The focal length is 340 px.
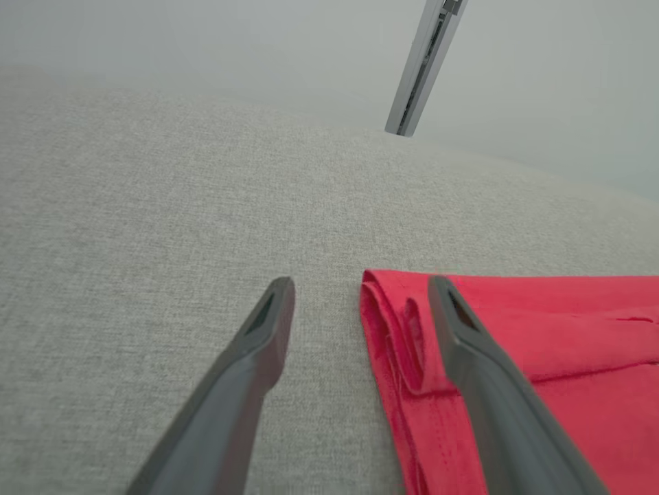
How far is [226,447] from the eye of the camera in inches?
2.44

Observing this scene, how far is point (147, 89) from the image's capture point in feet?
1.059

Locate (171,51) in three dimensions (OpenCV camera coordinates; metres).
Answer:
(-0.273, -0.340, 0.622)

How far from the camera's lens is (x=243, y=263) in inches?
6.95

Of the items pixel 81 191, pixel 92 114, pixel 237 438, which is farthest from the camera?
pixel 92 114

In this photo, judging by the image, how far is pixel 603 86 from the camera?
655 mm

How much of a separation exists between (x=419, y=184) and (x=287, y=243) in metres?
0.141

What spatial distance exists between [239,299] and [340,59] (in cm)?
60.3

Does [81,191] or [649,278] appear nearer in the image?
[81,191]

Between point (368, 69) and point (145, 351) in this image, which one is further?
point (368, 69)

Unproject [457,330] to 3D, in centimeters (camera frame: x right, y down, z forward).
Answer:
(3.1, 2.0, 7.7)

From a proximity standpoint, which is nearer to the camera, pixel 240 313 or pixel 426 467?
pixel 426 467

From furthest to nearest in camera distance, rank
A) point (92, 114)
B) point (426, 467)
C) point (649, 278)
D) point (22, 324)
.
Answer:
1. point (92, 114)
2. point (649, 278)
3. point (22, 324)
4. point (426, 467)

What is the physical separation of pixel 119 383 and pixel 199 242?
3.02 inches

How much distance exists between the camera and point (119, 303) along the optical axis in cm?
14.8

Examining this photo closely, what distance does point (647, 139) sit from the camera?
0.735 metres

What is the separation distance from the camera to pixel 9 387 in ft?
0.389

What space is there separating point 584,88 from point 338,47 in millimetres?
528

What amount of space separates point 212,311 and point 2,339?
0.073 meters

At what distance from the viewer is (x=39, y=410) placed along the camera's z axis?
0.379 ft

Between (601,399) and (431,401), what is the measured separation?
0.099 meters

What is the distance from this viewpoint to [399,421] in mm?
128

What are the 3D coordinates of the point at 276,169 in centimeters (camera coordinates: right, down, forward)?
(-3.7, -5.6, 25.2)
